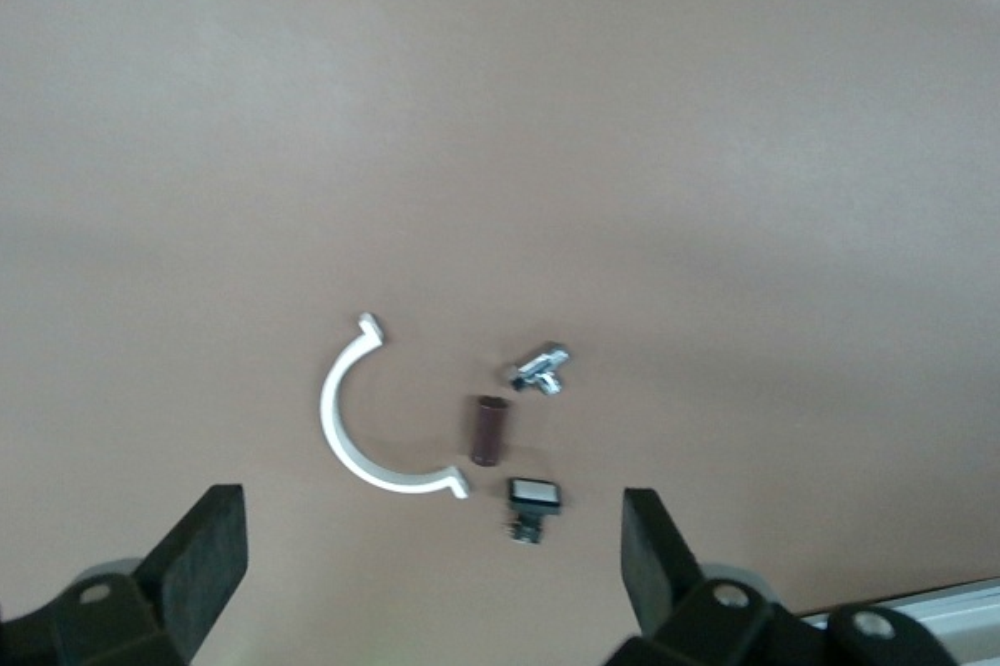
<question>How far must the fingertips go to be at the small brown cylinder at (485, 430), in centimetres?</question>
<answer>Looks like 44.8 centimetres.</answer>
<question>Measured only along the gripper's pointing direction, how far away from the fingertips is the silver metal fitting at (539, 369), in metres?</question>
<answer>The silver metal fitting at (539, 369) is 0.432 metres ahead.</answer>
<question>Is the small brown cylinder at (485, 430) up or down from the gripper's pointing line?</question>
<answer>To aim directly at the small brown cylinder at (485, 430), the end effector must shift, in its own frame, down.</answer>
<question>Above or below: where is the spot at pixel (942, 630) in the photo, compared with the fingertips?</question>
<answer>In the photo, the spot at pixel (942, 630) is below the fingertips.</answer>
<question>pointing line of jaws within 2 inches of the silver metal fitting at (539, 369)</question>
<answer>No</answer>
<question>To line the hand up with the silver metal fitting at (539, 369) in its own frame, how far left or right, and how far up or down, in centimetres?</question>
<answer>To line the gripper up with the silver metal fitting at (539, 369) in its own frame, it should move 7.0 centimetres to the right and 5.8 centimetres down.</answer>
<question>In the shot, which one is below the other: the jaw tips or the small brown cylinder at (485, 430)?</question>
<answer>In the shot, the jaw tips are below the small brown cylinder at (485, 430).</answer>
